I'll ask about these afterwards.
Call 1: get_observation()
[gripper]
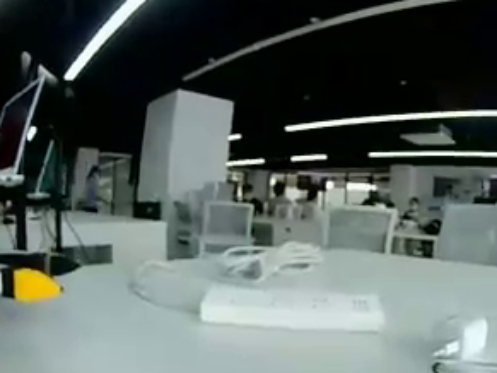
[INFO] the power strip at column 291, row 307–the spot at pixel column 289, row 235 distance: 9.8 feet.
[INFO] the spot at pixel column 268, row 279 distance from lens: 2.2 feet.
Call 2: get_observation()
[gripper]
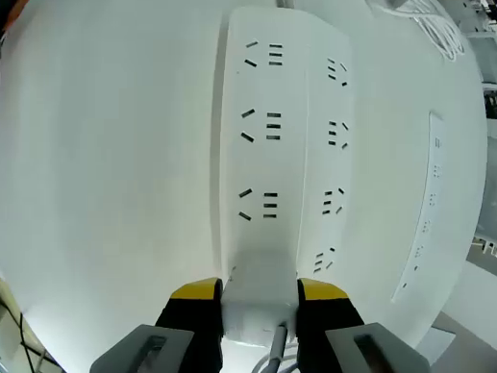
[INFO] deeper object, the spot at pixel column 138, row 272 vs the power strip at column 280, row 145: The spot at pixel column 138, row 272.
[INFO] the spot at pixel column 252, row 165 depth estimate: 0.4 feet.
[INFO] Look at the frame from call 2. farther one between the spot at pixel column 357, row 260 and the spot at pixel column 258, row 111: The spot at pixel column 357, row 260.
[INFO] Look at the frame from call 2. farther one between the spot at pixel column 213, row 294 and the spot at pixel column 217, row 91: The spot at pixel column 217, row 91.
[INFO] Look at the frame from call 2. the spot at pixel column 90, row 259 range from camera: 0.4 feet.
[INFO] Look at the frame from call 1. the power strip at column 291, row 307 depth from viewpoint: 1.2 feet.
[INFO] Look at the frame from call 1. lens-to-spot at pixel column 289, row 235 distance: 11.0 feet.
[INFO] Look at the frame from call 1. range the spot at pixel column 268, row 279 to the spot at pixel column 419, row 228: 8.1 feet.
